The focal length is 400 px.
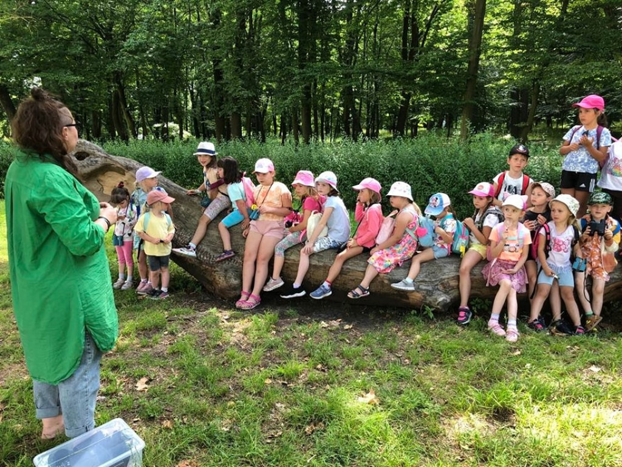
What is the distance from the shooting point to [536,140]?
1772cm

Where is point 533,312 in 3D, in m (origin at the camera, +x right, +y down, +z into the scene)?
(2.44, 0.86, 4.39)

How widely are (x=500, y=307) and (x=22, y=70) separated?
20.0 metres

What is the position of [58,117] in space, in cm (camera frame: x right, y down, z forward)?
(-132, -61, 210)

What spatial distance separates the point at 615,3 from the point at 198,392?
1241 centimetres

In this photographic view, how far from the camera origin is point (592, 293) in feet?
14.6

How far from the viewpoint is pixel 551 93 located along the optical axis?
19.2m

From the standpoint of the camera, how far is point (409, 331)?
4.29m

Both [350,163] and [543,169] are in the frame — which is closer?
[543,169]

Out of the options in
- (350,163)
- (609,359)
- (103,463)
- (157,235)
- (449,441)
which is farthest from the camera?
(350,163)

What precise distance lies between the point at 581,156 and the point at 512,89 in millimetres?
15028

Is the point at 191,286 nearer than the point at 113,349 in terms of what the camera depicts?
No

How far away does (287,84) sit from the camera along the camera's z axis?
15383 mm

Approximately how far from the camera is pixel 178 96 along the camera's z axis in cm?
2588

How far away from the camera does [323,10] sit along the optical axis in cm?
1496

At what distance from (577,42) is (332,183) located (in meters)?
9.11

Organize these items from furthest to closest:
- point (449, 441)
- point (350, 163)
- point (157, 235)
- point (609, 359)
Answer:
point (350, 163), point (157, 235), point (609, 359), point (449, 441)

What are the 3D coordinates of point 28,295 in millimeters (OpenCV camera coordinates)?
(-1523, 332, 2158)

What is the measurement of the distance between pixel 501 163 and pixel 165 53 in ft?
53.2

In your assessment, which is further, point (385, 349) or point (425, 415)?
point (385, 349)

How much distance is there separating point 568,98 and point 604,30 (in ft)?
31.0

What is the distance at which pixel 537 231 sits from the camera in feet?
14.1

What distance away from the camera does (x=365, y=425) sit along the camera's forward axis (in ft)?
9.38
